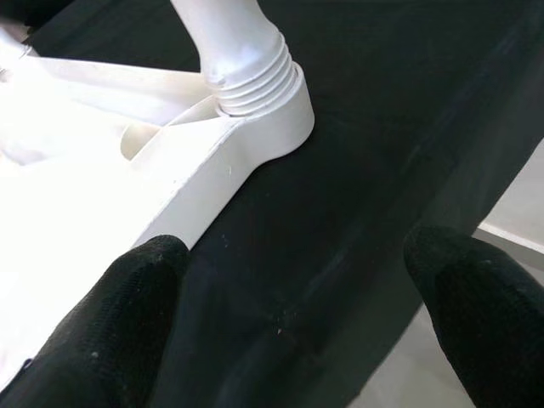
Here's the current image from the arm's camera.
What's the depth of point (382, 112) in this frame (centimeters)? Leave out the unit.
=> 23.5
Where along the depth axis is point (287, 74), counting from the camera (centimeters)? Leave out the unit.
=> 20.4
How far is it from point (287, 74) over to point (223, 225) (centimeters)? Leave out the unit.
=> 10.0
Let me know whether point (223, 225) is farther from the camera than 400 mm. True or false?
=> false
